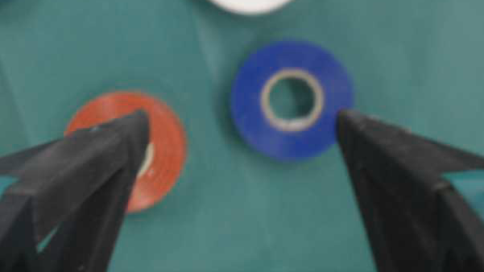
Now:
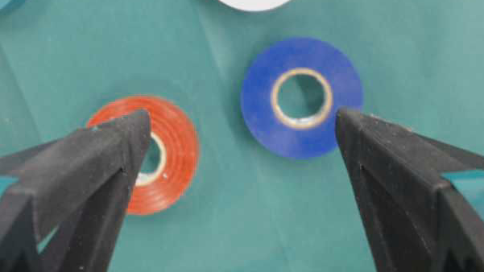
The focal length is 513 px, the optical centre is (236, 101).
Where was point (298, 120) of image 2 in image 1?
[288, 121]
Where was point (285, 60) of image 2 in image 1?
[277, 62]
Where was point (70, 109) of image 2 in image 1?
[59, 104]
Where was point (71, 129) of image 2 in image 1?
[58, 124]
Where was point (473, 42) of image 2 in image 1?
[459, 51]
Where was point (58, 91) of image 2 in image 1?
[47, 86]
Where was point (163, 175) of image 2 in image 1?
[149, 172]
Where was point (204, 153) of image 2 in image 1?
[192, 153]
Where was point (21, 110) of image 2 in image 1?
[8, 104]
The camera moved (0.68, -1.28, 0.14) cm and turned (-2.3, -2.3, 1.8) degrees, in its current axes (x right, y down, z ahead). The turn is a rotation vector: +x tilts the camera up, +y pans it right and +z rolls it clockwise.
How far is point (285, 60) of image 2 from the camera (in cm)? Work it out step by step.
Same point in image 1: (277, 62)
Lens distortion: small
Without the rotation = (277, 62) rotated by (2.3, 2.3, -1.8) degrees = (296, 39)
Parallax in y = 39 - 60 = -21 px
Pixels from centre = 39 - 101 = -62 px
Depth = (focal length · move down - pixels from centre · move ahead) / parallax = (513 · (-1.28) - (-62) · 0.14) / (-21) = (-656.64 - (-8.68)) / (-21) = -647.96 / (-21) = 30.9 cm
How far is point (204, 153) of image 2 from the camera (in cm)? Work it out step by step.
Same point in image 1: (192, 153)
Lens distortion: small
Without the rotation = (192, 153) rotated by (2.3, 2.3, -1.8) degrees = (214, 133)
Parallax in y = 133 - 153 = -20 px
Pixels from centre = 133 - 101 = 32 px
Depth = (focal length · move down - pixels from centre · move ahead) / parallax = (513 · (-1.28) - 32 · 0.14) / (-20) = (-656.64 - 4.48) / (-20) = -661.12 / (-20) = 33.1 cm
